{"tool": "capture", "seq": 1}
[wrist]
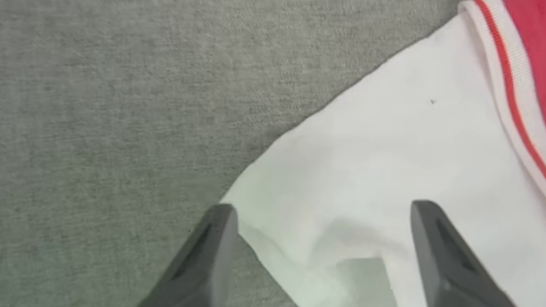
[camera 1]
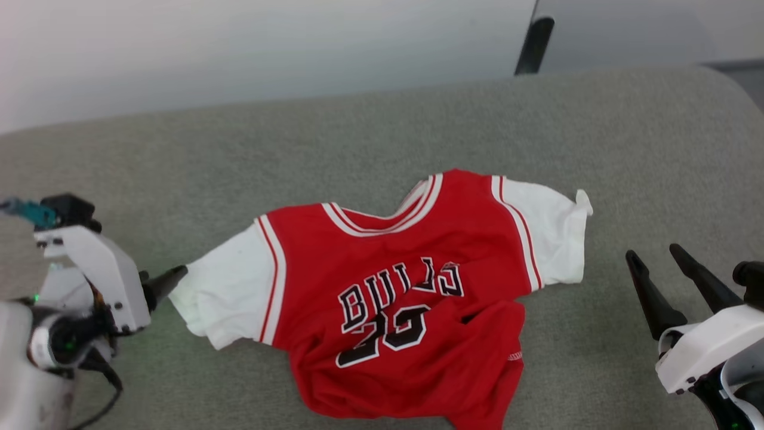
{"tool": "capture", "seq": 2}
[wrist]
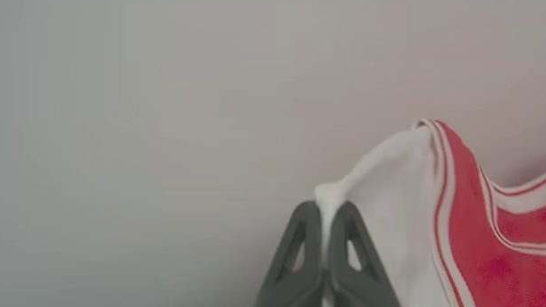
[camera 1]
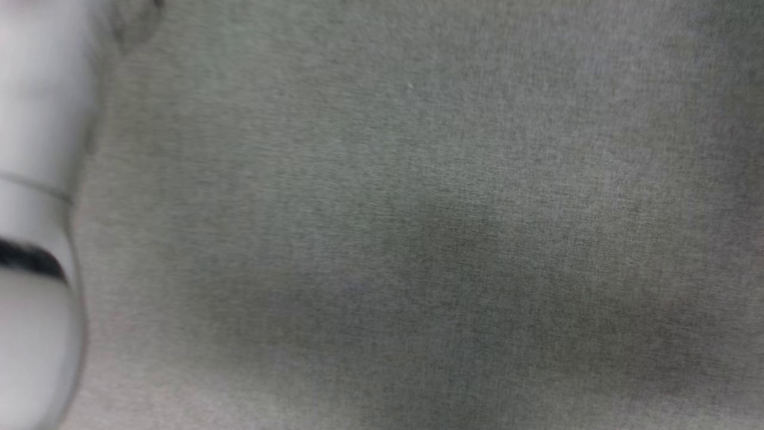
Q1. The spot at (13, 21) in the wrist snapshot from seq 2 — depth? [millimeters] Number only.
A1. 270

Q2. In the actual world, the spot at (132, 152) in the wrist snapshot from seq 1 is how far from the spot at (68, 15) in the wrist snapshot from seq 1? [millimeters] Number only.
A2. 54

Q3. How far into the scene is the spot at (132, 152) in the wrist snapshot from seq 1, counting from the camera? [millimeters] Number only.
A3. 160

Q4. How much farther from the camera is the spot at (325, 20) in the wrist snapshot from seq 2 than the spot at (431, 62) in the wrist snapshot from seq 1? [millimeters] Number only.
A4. 97

